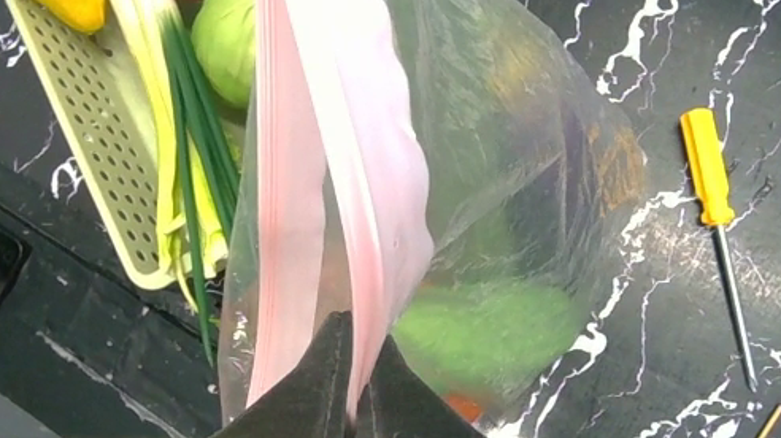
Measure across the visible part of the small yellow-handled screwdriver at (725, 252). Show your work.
Physical span ~ 16.3 cm
Edge pixels: (695, 110), (755, 390)
Span in the image = sqrt((755 - 695)**2 + (390 - 110)**2) = 286 px
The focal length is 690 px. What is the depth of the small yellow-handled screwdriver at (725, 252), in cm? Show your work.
Depth = focal length * physical span / span in the image = 690 * 16.3 / 286 = 39.3 cm
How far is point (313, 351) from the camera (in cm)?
11.7
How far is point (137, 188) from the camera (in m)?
0.464
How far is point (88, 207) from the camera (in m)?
0.525
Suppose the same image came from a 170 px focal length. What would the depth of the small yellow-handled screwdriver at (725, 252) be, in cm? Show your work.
Depth = focal length * physical span / span in the image = 170 * 16.3 / 286 = 9.7 cm
